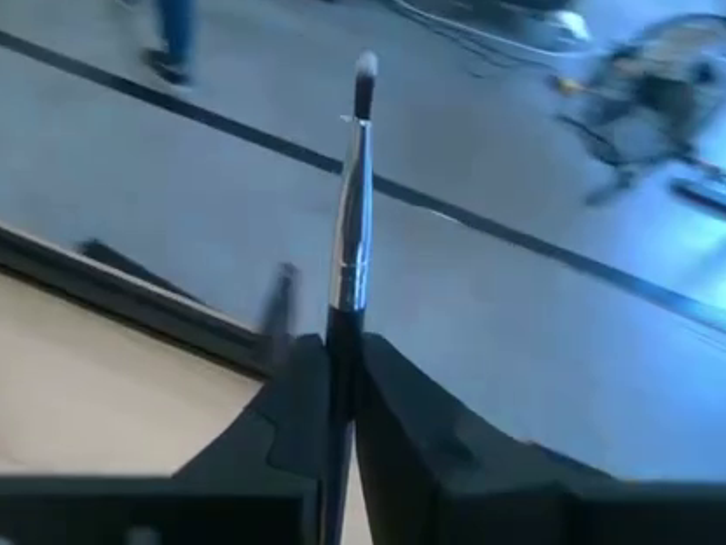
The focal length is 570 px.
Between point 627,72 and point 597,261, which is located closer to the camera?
point 597,261

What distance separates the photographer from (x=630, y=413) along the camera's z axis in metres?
1.633

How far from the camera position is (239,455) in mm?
61

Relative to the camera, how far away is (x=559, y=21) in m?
2.795

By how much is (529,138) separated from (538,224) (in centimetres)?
48.6

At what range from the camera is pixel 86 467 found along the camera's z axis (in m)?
0.281

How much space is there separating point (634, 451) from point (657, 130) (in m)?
1.159

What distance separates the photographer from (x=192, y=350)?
341mm

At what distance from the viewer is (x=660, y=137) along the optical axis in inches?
83.46

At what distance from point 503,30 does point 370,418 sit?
303.3 centimetres

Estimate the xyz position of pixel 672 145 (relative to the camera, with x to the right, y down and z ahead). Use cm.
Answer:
(105.4, -43.5, 210.0)

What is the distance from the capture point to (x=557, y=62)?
2804 mm

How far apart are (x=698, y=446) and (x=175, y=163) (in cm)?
164.4

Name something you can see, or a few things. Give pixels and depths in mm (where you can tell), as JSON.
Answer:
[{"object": "pale tuft", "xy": [367, 72]}, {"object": "dark handle", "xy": [344, 350], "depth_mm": 103}, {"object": "brush", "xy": [353, 189]}]

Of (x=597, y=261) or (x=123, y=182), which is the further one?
(x=597, y=261)

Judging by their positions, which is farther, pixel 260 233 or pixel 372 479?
pixel 260 233

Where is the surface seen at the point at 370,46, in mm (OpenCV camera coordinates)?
(26, -926, 2353)

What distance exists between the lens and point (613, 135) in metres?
2.247
